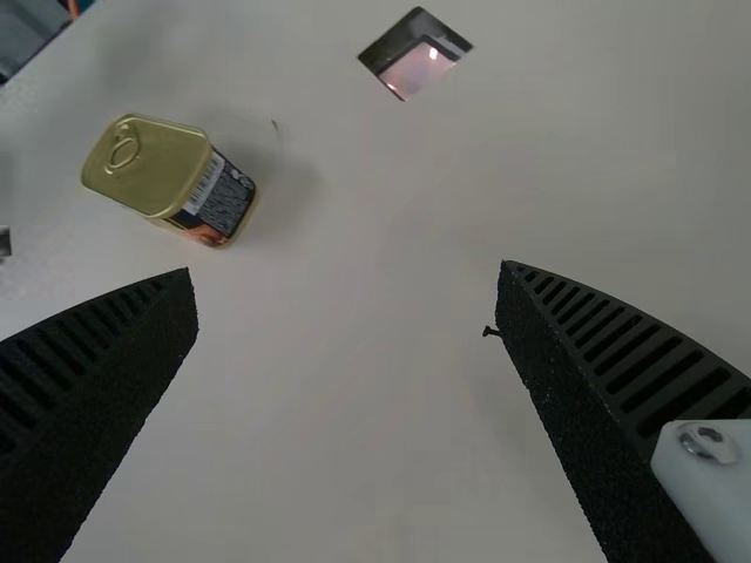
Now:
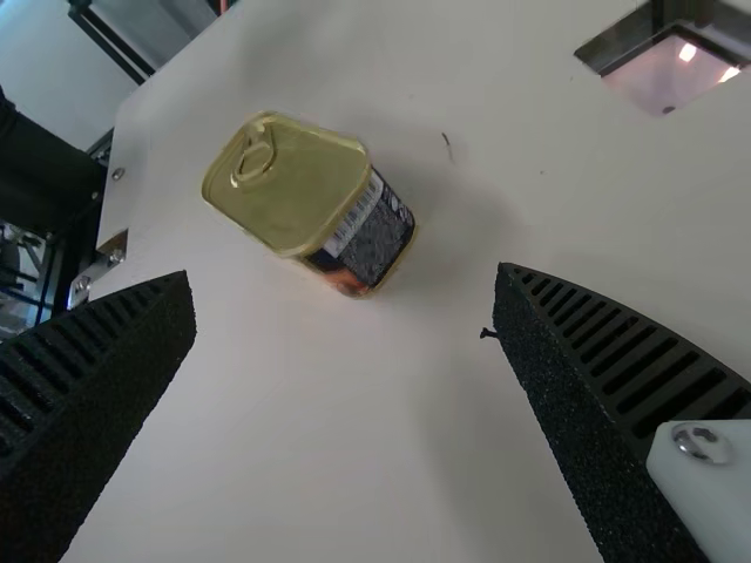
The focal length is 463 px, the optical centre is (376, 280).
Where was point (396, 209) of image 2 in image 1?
[237, 178]
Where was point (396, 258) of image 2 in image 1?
[244, 216]
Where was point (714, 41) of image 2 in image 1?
[444, 46]
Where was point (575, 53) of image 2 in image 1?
[358, 57]
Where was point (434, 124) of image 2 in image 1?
[268, 114]
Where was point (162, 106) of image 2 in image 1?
[26, 109]
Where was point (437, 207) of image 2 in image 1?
[272, 175]
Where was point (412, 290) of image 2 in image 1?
[258, 236]
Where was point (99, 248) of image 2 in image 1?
out of view
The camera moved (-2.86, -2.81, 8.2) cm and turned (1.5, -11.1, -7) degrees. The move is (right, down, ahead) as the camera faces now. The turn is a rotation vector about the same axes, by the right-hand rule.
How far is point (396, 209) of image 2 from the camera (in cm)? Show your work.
In image 1: (237, 178)
Lens distortion: small
Corrected for the turn = (237, 178) rotated by (-1.5, 11.1, 7) degrees = (343, 184)
Parallax in x = 343 − 396 = -53 px
Pixels from centre = 343 − 376 = -33 px
Depth = (focal length × move right − pixels from centre × move ahead) ÷ parallax = (463 × (-2.86) − (-33) × 8.2) ÷ (-53) = (-1324.18 − (-270.6)) ÷ (-53) = -1053.58 ÷ (-53) = 19.9 cm
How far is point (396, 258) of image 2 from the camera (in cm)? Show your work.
In image 1: (244, 216)
Lens distortion: small
Corrected for the turn = (244, 216) rotated by (-1.5, 11.1, 7) degrees = (345, 221)
Parallax in x = 345 − 396 = -51 px
Pixels from centre = 345 − 376 = -31 px
Depth = (focal length × move right − pixels from centre × move ahead) ÷ parallax = (463 × (-2.86) − (-31) × 8.2) ÷ (-51) = (-1324.18 − (-254.2)) ÷ (-51) = -1069.98 ÷ (-51) = 21.0 cm
